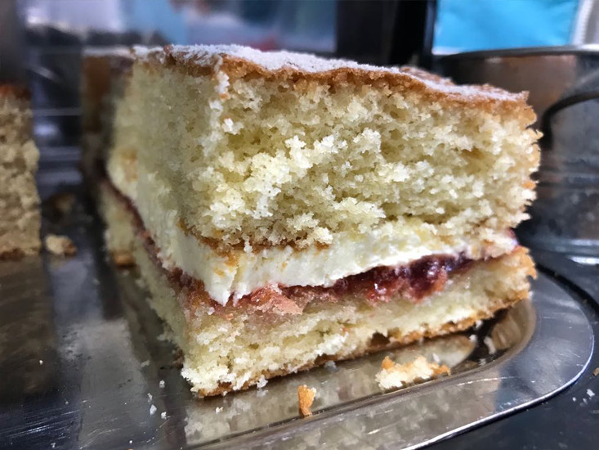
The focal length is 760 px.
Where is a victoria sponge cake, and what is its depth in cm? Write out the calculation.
Position in the image: (314, 206)
Edge pixels: (105, 196), (523, 216)
Apparent size = √((523 - 105)² + (216 - 196)²) = 418 px
Actual size ≈ 7.8 cm
Distance from the camera = focal length × actual size / apparent size = 760 × 7.8 / 418 = 14.2 cm
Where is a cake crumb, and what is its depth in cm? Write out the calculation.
Position in the image: (408, 372)
Edge pixels: (376, 376), (448, 367)
Apparent size = √((448 - 376)² + (376 - 367)²) = 73 px
Actual size ≈ 1.4 cm
Distance from the camera = focal length × actual size / apparent size = 760 × 1.4 / 73 = 14.6 cm
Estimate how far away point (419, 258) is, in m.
0.15
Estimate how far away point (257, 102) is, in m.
0.13
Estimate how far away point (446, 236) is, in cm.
15.2
